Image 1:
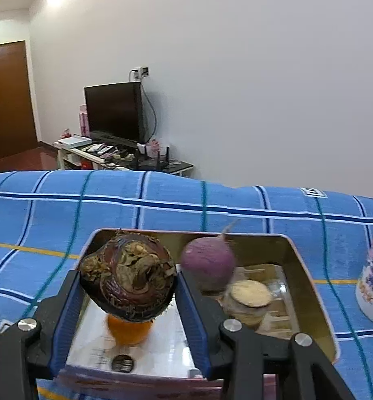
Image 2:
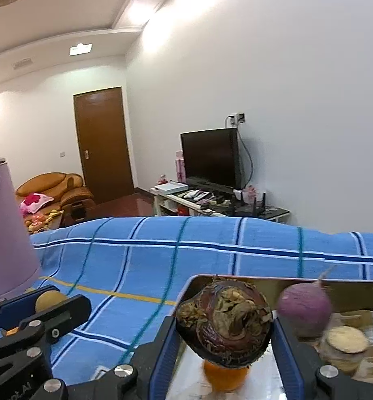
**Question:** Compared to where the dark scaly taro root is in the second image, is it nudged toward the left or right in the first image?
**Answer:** left

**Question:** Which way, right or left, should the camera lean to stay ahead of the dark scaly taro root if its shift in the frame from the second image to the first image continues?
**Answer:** left

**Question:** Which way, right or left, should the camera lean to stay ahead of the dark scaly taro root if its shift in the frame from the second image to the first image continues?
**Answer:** left

